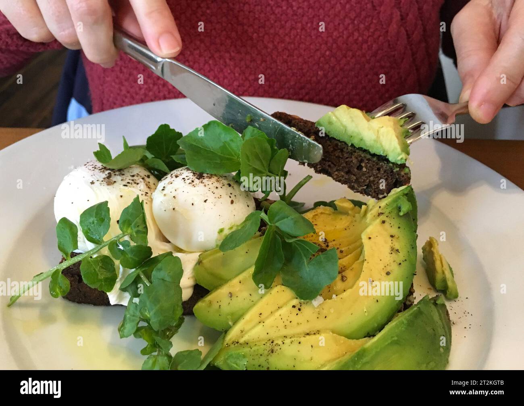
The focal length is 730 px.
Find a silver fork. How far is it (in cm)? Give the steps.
Position in the image: (422, 114)
Endpoints: (370, 112), (466, 113)
Apparent size = √((466 − 370)² + (113 − 112)²) = 96 px
Real size ≈ 5.0 cm
Distance from the camera = focal length × real size ÷ apparent size = 730 × 5.0 ÷ 96 = 38.0 cm
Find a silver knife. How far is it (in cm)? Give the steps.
Position in the image: (220, 100)
Endpoints: (113, 37), (319, 158)
Apparent size = √((319 − 113)² + (158 − 37)²) = 239 px
Real size ≈ 12.4 cm
Distance from the camera = focal length × real size ÷ apparent size = 730 × 12.4 ÷ 239 = 37.9 cm
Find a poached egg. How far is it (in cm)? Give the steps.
Position in the image: (199, 208)
Endpoints: (152, 210), (254, 205)
Apparent size = √((254 − 152)² + (210 − 205)²) = 102 px
Real size ≈ 5.0 cm
Distance from the camera = focal length × real size ÷ apparent size = 730 × 5.0 ÷ 102 = 35.8 cm
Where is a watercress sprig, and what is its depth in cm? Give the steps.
Position in the image: (94, 234)
Endpoints: (8, 306), (142, 208)
Apparent size = √((142 − 8)² + (306 − 208)²) = 166 px
Real size ≈ 7.5 cm
Distance from the camera = focal length × real size ÷ apparent size = 730 × 7.5 ÷ 166 = 33.0 cm
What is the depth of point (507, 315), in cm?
34.8
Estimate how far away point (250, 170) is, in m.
0.34
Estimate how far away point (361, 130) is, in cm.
36.1
